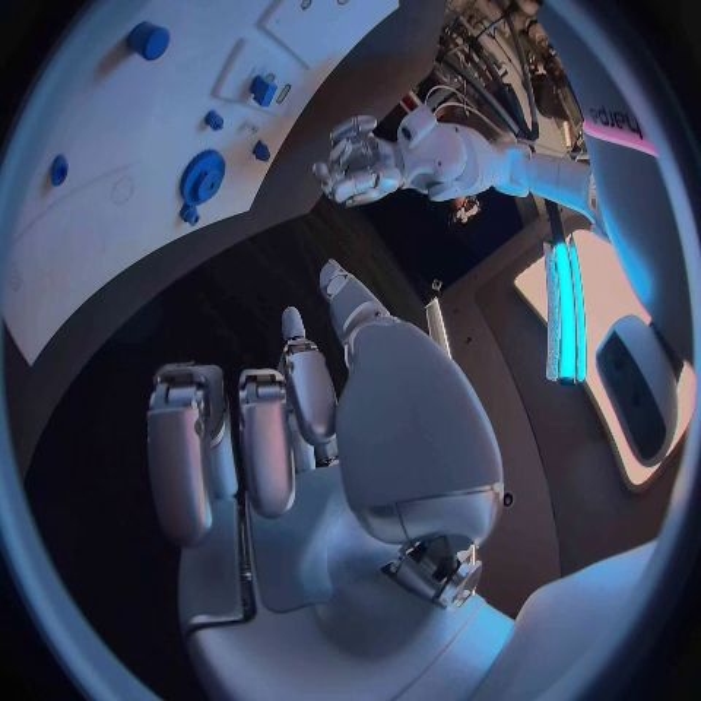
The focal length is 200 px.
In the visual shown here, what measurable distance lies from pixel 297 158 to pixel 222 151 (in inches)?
8.25

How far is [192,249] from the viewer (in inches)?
9.99

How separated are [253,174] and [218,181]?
0.103 metres

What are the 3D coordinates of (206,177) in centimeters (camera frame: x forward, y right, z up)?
(15.1, -15.2, 15.2)

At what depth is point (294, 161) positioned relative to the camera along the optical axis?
1.060 ft

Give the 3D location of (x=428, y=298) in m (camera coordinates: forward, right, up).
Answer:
(2.820, 1.278, 0.630)

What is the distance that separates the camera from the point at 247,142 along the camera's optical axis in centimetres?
18.4

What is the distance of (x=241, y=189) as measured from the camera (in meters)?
0.255

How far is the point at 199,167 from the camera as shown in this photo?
139 mm

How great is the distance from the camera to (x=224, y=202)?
0.785 feet

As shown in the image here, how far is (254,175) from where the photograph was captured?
0.844 ft

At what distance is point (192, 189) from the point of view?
15.1cm

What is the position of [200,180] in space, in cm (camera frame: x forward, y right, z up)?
(15.1, -16.0, 15.1)

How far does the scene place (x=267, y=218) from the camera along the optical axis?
1.442ft
